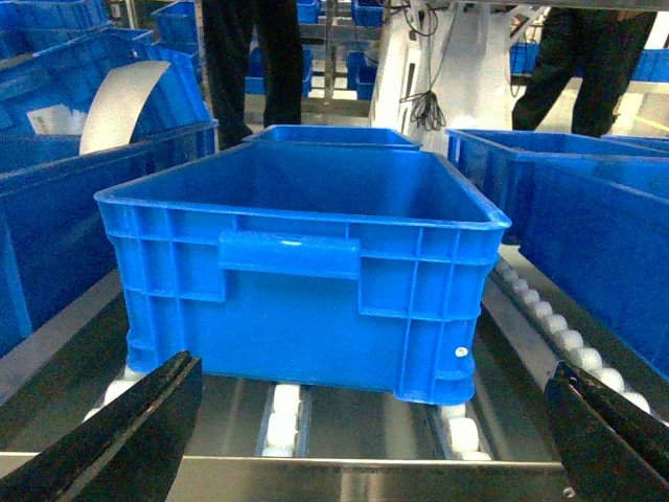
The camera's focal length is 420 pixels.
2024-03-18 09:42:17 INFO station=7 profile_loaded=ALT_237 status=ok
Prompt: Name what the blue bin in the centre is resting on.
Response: A rack with white rollers

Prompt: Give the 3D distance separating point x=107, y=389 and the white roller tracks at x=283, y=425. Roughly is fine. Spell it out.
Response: sixteen centimetres

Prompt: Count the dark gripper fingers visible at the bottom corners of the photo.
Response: There are two dark gripper fingers at the bottom corners.

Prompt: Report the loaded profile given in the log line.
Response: The loaded profile is ALT_237.

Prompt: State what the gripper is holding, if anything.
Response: The gripper is not holding anything.

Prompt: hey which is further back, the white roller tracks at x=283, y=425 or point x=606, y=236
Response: point x=606, y=236

